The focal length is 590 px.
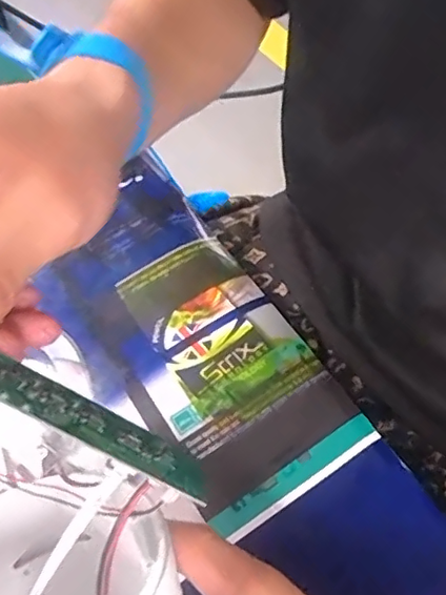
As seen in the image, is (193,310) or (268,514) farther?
(193,310)

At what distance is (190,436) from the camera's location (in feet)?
0.983

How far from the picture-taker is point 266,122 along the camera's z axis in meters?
0.541

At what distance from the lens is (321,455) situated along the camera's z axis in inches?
11.28

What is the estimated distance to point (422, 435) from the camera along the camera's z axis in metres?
0.380

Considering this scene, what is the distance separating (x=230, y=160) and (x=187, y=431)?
31.1cm

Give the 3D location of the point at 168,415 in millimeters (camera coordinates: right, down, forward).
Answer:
(-27, 61, 306)

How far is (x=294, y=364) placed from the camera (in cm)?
31.4

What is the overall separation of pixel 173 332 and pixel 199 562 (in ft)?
0.473

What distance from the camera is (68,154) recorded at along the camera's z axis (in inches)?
7.06

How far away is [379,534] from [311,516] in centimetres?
3.5

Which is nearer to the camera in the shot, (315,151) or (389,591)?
(389,591)

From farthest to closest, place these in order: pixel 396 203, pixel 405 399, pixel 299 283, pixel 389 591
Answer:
pixel 299 283 → pixel 405 399 → pixel 396 203 → pixel 389 591

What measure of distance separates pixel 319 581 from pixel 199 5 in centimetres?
27.7

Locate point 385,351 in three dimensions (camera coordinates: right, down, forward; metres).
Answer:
(0.104, 0.035, 0.367)

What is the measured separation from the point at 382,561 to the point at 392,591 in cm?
1.4

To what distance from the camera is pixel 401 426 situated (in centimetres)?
38.5

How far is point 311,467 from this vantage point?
285 mm

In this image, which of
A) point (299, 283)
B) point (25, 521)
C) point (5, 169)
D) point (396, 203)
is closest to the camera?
point (5, 169)

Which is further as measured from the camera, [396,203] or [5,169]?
[396,203]

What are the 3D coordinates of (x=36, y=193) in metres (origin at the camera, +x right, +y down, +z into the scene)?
(-0.050, -0.028, 0.168)

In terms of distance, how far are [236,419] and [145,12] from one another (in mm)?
199

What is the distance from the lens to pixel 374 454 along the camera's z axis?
0.932 ft
